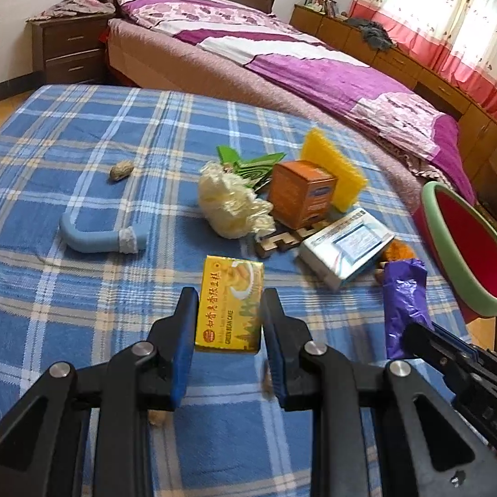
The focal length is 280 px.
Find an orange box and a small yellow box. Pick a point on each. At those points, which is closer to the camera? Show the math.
Orange box: pixel (300, 188), depth ≈ 23.2 cm
Small yellow box: pixel (232, 287), depth ≈ 11.7 cm
Compare the depths: 11.7 < 23.2
Answer: small yellow box
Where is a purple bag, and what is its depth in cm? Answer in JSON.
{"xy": [404, 277], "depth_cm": 17.5}
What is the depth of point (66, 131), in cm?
27.8
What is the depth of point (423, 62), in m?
2.231
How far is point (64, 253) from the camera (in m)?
0.183
